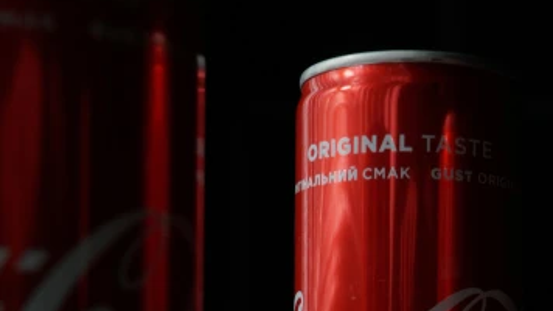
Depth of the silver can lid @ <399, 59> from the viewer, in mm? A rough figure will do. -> Around 411 mm
